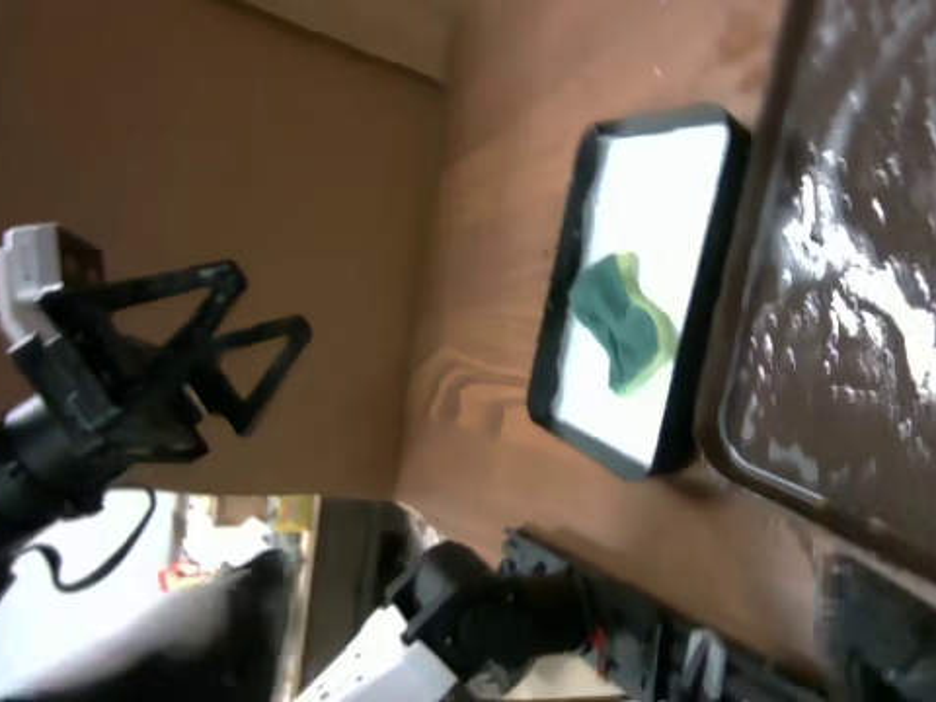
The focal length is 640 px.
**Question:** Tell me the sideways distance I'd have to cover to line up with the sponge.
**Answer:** Right: 0.047 metres

